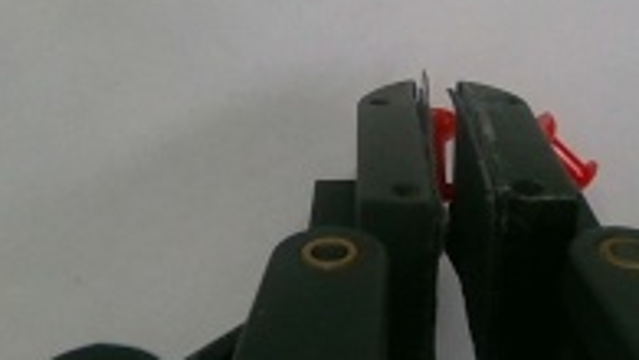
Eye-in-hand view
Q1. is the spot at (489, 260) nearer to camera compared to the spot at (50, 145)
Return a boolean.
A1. true

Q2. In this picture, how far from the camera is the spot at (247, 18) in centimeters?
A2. Roughly 12.1 cm from the viewpoint.

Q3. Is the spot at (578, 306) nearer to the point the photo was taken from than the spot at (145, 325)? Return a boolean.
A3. true

